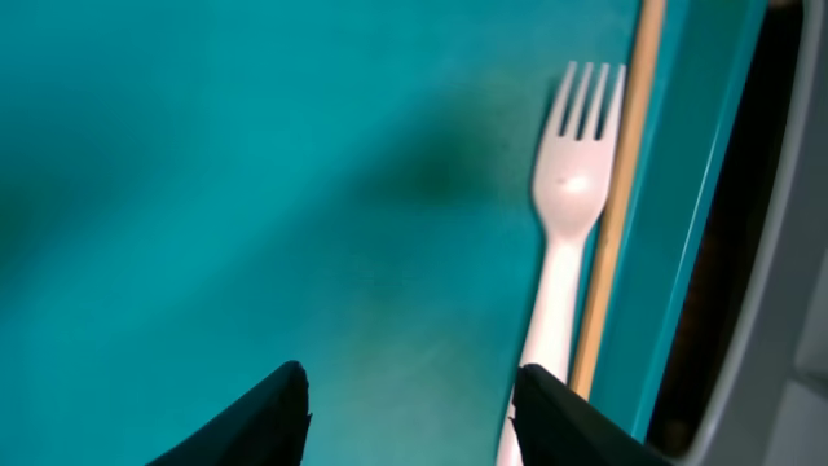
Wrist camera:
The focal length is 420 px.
If this photo were placed immediately to the left of another photo, would the white fork seen at (573, 166) be closer to the join than to this photo's outer edge?

yes

If the image were rotated by four quarter turns, would the thin wooden chopstick seen at (651, 18) sit on the left or right?

right

To move the thin wooden chopstick seen at (651, 18) away from the middle of the image, do I slide it left or right?

right

